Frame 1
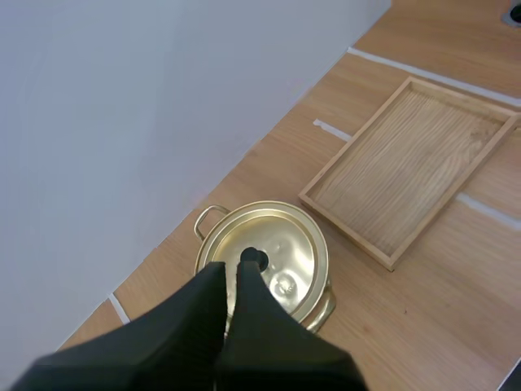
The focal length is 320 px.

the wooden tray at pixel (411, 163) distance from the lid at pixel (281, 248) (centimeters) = 22.1
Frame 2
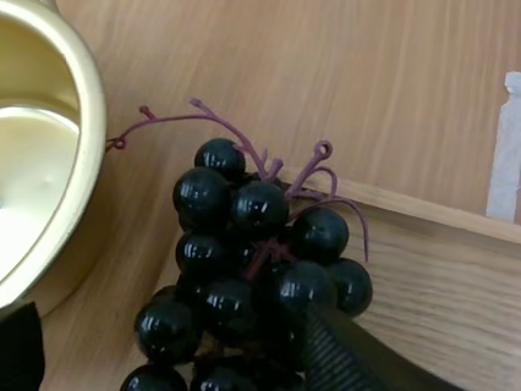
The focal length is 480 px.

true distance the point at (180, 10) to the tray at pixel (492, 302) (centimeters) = 22.0
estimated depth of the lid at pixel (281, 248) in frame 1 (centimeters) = 37.3
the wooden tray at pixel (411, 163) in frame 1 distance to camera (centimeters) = 43.6
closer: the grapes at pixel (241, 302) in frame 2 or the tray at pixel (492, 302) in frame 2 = grapes
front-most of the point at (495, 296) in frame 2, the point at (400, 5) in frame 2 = point at (495, 296) in frame 2
